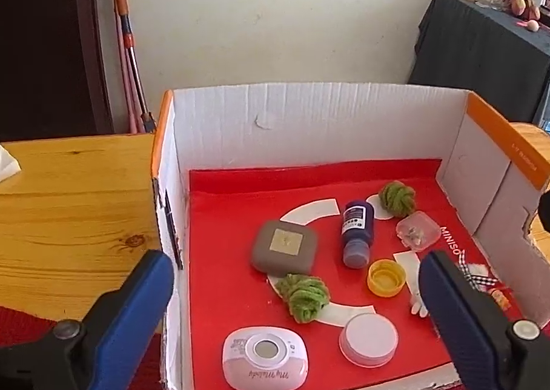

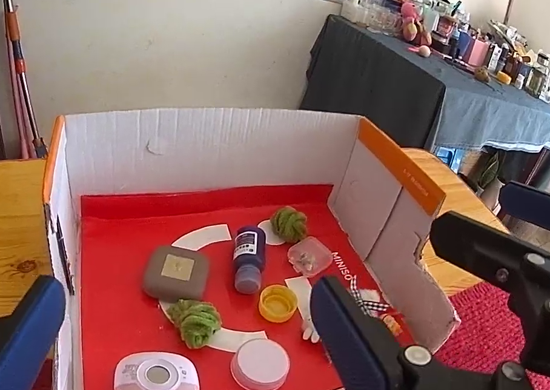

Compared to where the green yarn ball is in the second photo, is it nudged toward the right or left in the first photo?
Right
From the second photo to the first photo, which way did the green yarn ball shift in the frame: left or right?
Right
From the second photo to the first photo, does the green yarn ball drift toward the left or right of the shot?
Right
